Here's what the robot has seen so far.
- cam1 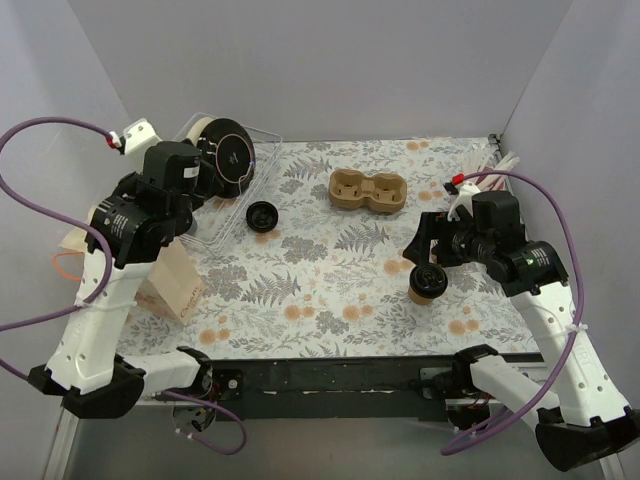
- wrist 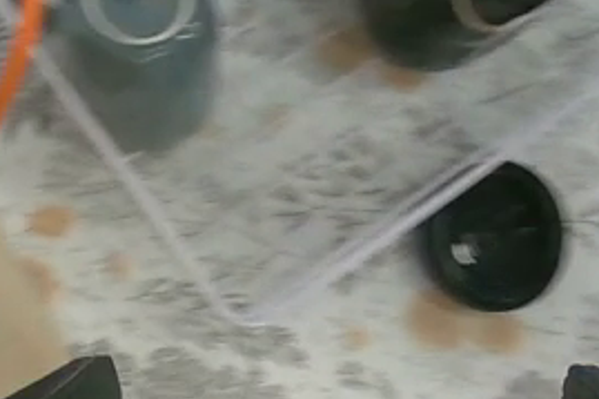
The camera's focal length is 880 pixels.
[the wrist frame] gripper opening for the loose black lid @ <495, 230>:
9.1 centimetres
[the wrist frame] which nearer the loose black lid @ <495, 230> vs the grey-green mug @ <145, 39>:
the grey-green mug
